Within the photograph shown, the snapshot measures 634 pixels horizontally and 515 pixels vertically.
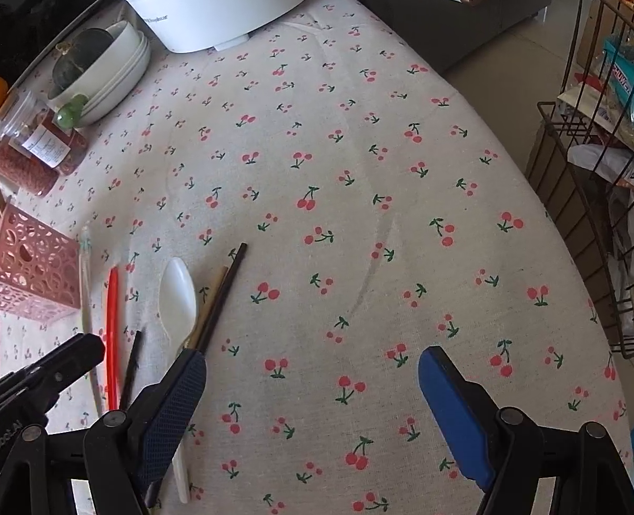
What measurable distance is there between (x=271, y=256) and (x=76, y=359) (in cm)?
13.3

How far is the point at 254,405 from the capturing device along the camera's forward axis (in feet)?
0.546

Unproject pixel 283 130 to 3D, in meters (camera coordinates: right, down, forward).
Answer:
(-0.025, -0.098, 0.236)

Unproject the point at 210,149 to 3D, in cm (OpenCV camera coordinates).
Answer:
(-8.9, -9.1, 25.1)

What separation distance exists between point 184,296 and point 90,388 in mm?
130

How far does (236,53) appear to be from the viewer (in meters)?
0.299

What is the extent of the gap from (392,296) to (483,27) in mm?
737

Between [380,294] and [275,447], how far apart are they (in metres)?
0.102

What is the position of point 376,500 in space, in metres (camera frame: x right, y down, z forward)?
(0.031, 0.122, 0.128)

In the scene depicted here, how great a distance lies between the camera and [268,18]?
28.3cm

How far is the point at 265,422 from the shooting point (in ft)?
0.529

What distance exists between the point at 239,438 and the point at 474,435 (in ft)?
0.454

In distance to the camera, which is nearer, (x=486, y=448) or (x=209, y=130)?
(x=486, y=448)

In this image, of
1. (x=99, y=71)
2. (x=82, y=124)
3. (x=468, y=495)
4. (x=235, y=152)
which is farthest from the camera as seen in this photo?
(x=82, y=124)

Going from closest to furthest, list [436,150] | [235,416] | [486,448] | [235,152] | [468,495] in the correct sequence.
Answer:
[486,448] < [468,495] < [235,416] < [436,150] < [235,152]

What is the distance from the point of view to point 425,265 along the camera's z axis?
0.170 meters

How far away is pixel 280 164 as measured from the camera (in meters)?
0.224

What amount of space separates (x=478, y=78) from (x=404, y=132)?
0.568 metres

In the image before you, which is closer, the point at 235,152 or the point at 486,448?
the point at 486,448

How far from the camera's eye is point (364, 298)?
173 mm

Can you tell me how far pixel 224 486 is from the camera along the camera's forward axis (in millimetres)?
151

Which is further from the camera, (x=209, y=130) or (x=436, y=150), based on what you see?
(x=209, y=130)

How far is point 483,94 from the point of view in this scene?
0.561 m
